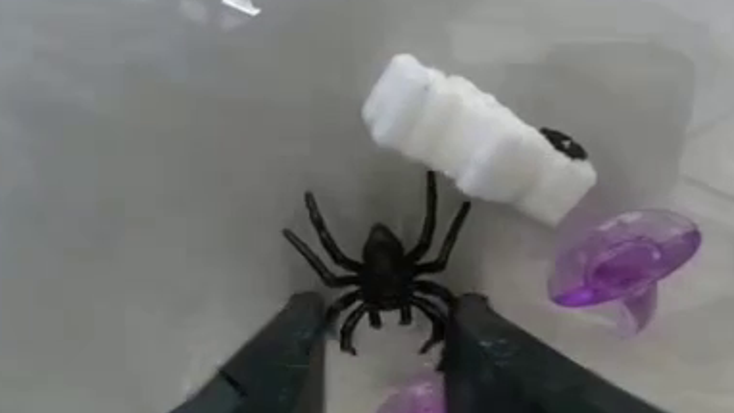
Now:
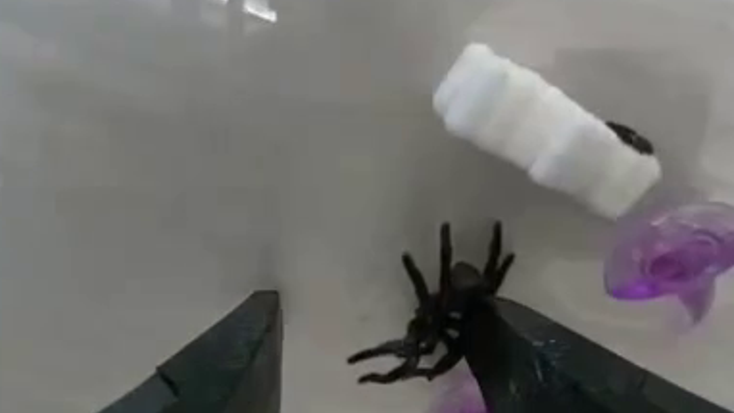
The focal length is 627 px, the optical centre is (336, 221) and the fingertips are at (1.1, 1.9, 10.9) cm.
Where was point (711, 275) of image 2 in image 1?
[652, 282]
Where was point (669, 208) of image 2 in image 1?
[615, 213]
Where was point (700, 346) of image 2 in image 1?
[648, 351]
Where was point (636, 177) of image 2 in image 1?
[570, 184]
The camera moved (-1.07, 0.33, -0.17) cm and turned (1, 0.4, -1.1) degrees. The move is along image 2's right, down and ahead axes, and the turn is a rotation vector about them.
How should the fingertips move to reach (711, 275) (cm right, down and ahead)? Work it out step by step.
Match in image 1: (652, 282)
Lens distortion: small
With the camera's turn undone = (652, 282) rotated by (-1, -0.4, 1.1) degrees = (646, 299)
Shift in x = 646 - 711 = -65 px
Pixels from centre = 646 - 336 = 310 px
Depth = (focal length * move right - pixels from centre * move ahead) / shift = (627 * (-1.07) - 310 * (-0.17)) / (-65) = (-670.89 - (-52.7)) / (-65) = -618.19 / (-65) = 9.5 cm
Right of the camera = (x - centre x) * depth / focal length = (711 - 336) * 9.5 / 627 = 5.7 cm
Down from the camera = (y - centre y) * depth / focal length = (275 - 221) * 9.5 / 627 = 0.8 cm
Offset = (right, down, depth) - fingertips = (5.7, 0.8, 9.5) - (1.1, 1.9, 10.9) = (4.6, -1.1, -1.4) cm
Between the fingers? maybe
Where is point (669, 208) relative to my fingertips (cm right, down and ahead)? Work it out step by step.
Match in image 1: (615, 213)
Lens distortion: small
With the camera's turn undone = (615, 213) rotated by (-1, -0.4, 1.1) degrees = (610, 229)
Shift in x = 610 - 669 = -59 px
Pixels from centre = 610 - 336 = 274 px
Depth = (focal length * move right - pixels from centre * move ahead) / shift = (627 * (-1.07) - 274 * (-0.17)) / (-59) = (-670.89 - (-46.58)) / (-59) = -624.31 / (-59) = 10.6 cm
Right of the camera = (x - centre x) * depth / focal length = (669 - 336) * 10.6 / 627 = 5.6 cm
Down from the camera = (y - centre y) * depth / focal length = (208 - 221) * 10.6 / 627 = -0.2 cm
Offset = (right, down, depth) - fingertips = (5.6, -0.2, 10.6) - (1.1, 1.9, 10.9) = (4.5, -2.1, -0.3) cm
Between the fingers? no
